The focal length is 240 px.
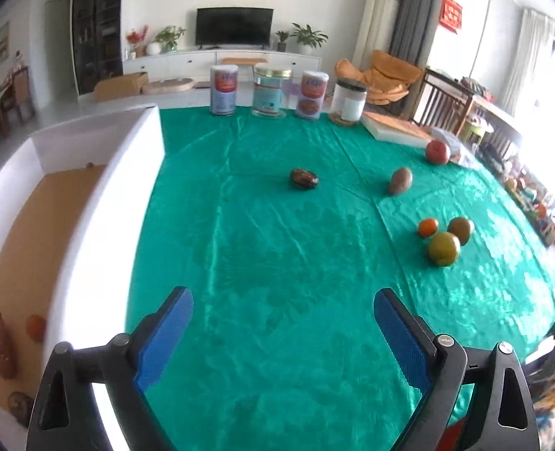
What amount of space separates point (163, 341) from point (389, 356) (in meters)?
0.22

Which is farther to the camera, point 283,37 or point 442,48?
point 283,37

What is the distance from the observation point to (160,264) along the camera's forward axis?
245mm

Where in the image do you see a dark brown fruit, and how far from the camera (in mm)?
(304, 177), 342 mm

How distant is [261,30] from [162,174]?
2.72 metres

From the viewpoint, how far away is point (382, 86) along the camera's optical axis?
168.2 centimetres

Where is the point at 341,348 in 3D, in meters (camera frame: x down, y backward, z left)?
(0.120, -0.206, -0.061)

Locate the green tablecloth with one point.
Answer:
(277, 261)

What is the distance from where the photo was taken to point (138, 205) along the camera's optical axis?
268mm

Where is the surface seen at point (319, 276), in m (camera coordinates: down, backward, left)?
(0.057, -0.262, -0.047)

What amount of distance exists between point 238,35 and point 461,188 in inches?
109.10

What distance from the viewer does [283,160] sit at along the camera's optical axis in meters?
0.41

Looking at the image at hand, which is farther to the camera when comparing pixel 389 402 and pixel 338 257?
pixel 338 257

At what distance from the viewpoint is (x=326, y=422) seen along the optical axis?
0.508 ft

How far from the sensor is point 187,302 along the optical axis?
0.10 metres

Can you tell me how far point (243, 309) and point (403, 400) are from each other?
0.19 meters

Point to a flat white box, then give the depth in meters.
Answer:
(396, 128), 0.551 meters

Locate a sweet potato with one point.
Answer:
(2, 345)

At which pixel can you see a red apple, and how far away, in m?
(437, 151), 0.471 m

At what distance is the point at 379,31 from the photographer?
1.84 metres

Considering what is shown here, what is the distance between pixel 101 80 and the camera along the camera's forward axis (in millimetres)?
2005

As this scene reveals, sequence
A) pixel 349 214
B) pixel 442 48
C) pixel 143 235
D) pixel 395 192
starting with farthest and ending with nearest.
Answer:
1. pixel 442 48
2. pixel 395 192
3. pixel 349 214
4. pixel 143 235
